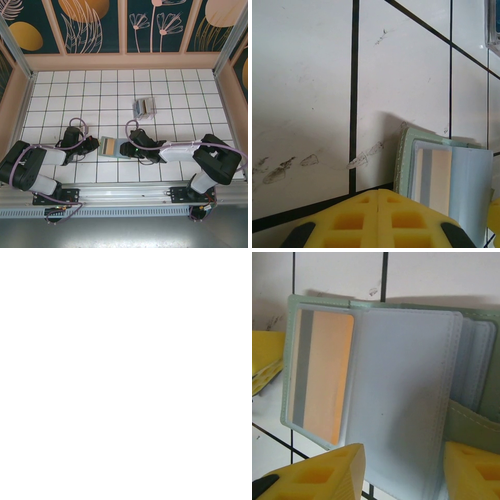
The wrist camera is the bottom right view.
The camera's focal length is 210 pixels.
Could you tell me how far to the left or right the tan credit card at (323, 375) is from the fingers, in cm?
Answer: left: 5.3 cm
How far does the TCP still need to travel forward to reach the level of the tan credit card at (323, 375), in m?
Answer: 0.054 m
